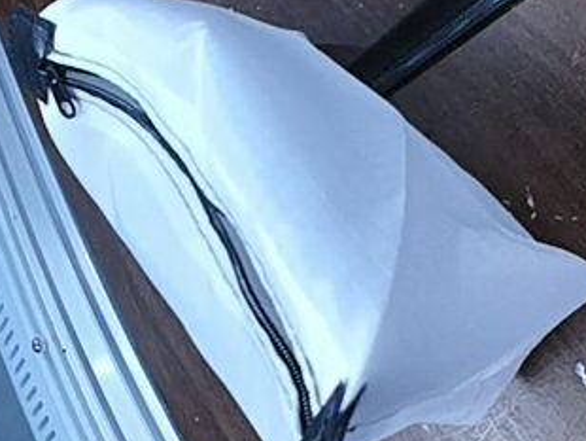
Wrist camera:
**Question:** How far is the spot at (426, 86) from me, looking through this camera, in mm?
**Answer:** 237 millimetres.

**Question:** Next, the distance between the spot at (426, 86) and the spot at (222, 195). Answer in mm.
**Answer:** ~140 millimetres

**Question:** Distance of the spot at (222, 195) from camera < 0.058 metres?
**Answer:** no

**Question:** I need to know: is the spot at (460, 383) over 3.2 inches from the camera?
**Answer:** yes

